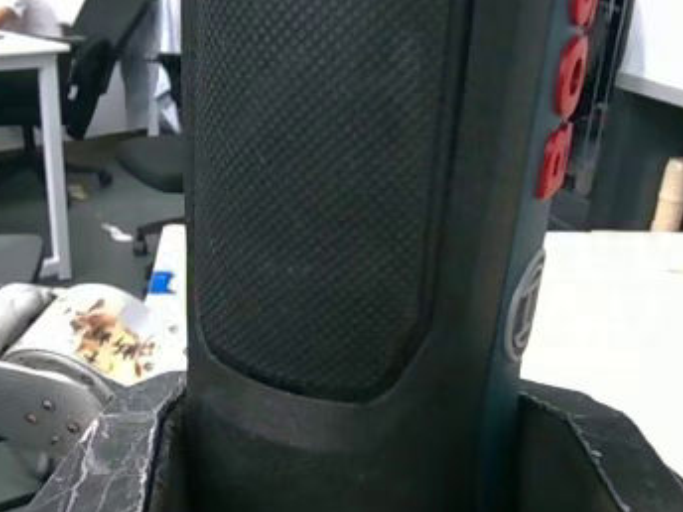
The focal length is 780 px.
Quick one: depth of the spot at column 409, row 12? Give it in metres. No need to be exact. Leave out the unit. 0.06
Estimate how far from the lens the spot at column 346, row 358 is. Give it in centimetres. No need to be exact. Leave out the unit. 7
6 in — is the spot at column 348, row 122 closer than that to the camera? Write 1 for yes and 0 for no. 1
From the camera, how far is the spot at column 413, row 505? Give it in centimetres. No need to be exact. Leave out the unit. 8
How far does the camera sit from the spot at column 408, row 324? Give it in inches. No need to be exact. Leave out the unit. 3
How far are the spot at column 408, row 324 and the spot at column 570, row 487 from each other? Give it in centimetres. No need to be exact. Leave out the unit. 2
